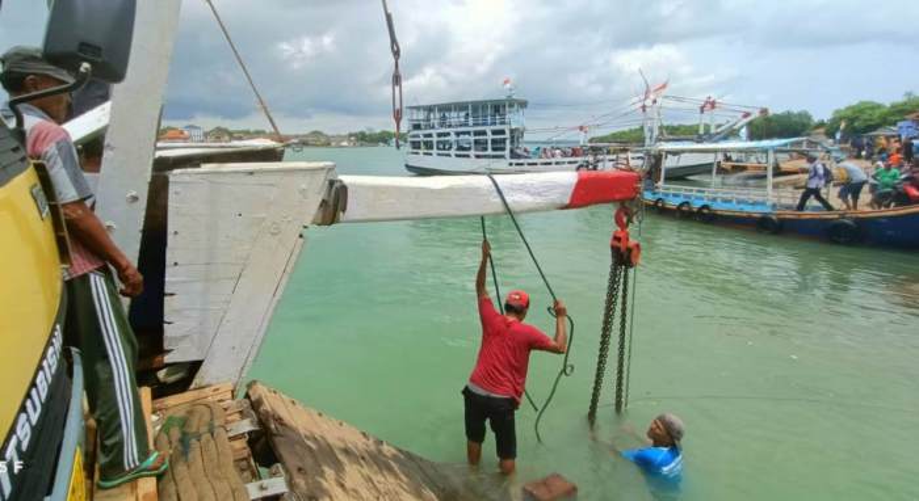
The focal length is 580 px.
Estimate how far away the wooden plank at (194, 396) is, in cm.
294.7
